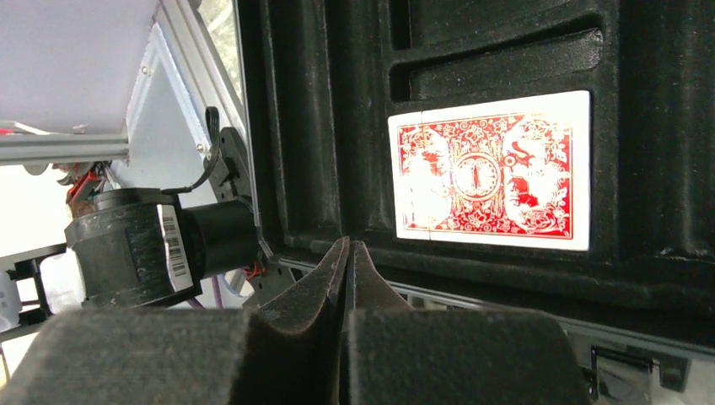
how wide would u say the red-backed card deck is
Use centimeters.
9.0 cm
